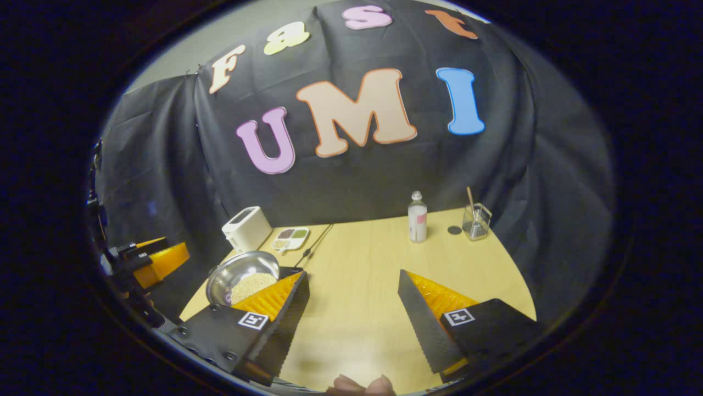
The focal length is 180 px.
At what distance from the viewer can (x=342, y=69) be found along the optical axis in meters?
0.44

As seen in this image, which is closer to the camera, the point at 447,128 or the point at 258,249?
the point at 447,128

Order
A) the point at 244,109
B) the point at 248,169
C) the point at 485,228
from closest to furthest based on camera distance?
the point at 485,228 < the point at 244,109 < the point at 248,169

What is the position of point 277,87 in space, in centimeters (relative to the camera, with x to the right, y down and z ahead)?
(-29.3, -50.6, 50.2)

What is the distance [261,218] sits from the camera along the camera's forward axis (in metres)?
0.78

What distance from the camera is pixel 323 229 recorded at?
0.80 m

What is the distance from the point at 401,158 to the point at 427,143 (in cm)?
11.5

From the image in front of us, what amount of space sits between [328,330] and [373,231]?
465 millimetres

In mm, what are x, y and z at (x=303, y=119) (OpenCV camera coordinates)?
(-180, -346, 570)

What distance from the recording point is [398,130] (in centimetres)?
54.6

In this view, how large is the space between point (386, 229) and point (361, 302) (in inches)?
14.18

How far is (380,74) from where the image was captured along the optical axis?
438 millimetres

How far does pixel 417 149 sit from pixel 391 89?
257 millimetres

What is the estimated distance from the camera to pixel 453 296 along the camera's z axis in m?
0.09

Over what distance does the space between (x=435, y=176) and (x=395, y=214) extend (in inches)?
9.82

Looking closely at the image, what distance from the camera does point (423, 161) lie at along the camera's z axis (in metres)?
0.59

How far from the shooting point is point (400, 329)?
0.949 ft

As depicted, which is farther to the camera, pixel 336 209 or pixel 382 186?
pixel 336 209

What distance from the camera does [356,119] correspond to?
0.55m

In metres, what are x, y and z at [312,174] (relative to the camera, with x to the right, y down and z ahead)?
(-0.158, -0.125, 0.688)

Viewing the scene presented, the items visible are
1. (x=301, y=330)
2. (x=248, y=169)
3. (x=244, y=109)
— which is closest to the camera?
(x=301, y=330)

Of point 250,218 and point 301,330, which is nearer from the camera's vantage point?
point 301,330

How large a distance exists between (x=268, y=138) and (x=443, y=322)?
2.546 feet
